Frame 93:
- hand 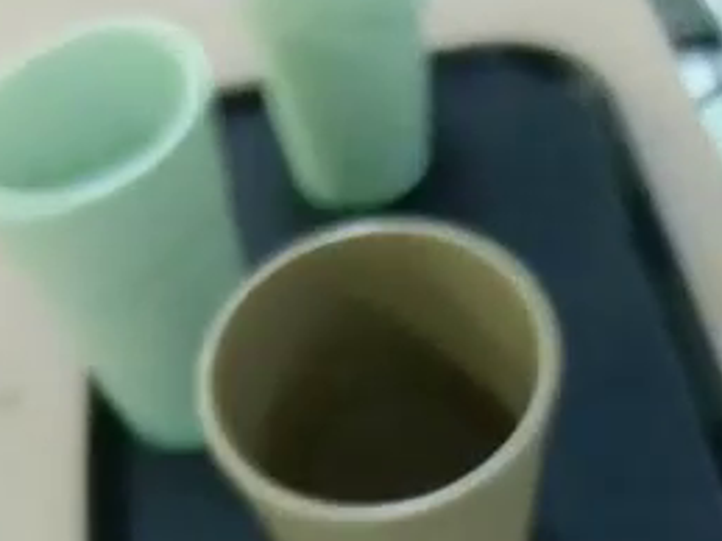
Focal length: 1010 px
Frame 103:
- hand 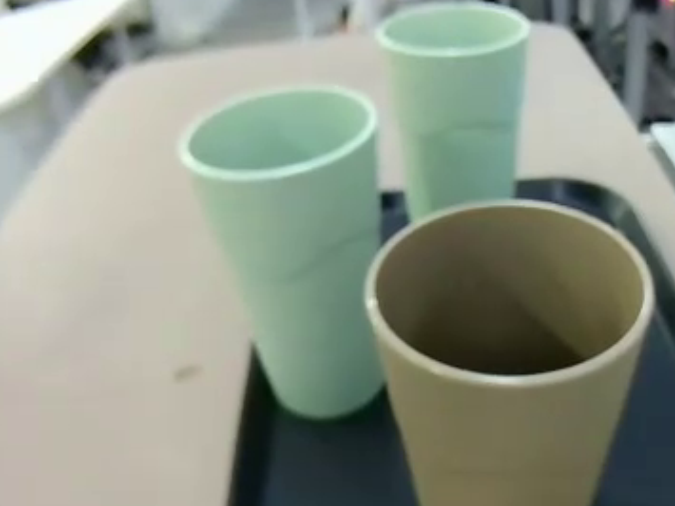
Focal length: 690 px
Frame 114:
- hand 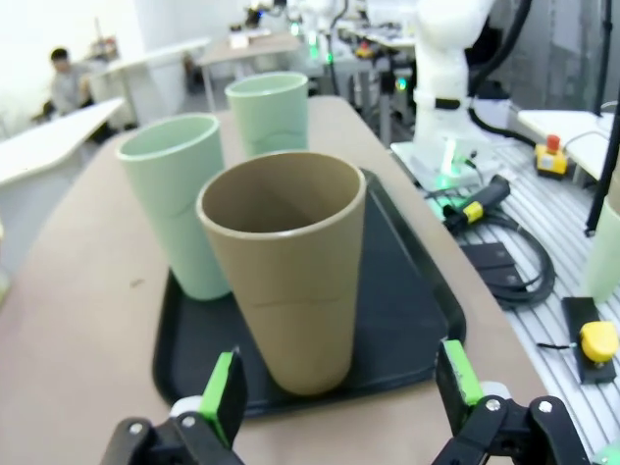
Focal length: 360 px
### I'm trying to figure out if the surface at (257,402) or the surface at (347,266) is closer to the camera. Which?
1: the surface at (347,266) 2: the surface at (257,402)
1

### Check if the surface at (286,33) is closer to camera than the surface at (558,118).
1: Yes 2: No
2

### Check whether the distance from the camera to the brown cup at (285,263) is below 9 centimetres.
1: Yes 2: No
2

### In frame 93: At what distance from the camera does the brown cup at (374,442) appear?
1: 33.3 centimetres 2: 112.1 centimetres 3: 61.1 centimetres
1

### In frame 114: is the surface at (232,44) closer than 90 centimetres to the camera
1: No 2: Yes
1

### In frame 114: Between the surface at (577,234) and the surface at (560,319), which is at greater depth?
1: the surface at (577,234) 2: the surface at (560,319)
1

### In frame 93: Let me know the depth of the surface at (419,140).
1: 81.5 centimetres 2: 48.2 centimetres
2

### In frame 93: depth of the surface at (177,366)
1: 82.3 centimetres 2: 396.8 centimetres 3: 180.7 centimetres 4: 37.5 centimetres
4

